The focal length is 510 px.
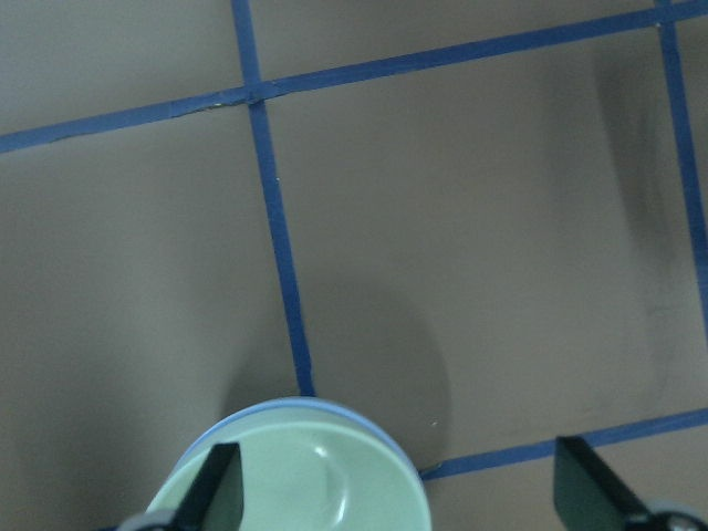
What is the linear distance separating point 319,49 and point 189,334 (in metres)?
0.183

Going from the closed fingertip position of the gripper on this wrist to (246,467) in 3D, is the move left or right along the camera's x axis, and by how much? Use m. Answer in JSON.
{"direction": "left", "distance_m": 0.074}

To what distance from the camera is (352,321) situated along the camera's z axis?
304mm

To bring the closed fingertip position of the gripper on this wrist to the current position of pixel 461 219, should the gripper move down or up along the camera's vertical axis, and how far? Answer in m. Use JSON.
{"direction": "up", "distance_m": 0.085}

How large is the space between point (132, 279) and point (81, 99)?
108 millimetres

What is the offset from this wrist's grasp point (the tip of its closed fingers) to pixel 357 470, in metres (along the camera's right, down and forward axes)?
(-0.011, 0.052, 0.116)

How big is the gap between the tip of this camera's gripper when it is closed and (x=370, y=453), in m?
0.106

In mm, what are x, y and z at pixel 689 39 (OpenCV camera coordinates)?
(195, -132, 298)

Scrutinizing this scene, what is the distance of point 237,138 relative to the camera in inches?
11.77

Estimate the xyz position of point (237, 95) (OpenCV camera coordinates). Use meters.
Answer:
(-0.069, -0.098, 0.297)

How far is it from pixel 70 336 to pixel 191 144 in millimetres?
134

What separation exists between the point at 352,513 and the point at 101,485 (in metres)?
0.152

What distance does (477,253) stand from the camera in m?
0.303

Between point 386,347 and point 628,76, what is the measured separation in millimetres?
212

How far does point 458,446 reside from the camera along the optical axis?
0.307m

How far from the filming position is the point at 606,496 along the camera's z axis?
0.374ft

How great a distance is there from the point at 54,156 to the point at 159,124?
64 mm

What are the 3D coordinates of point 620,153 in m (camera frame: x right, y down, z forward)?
(0.154, -0.066, 0.301)

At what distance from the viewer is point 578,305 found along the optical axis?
0.998 ft

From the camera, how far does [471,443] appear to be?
30.7 cm

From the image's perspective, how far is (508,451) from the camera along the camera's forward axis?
12.09 inches

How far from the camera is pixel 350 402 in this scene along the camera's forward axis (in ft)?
1.003
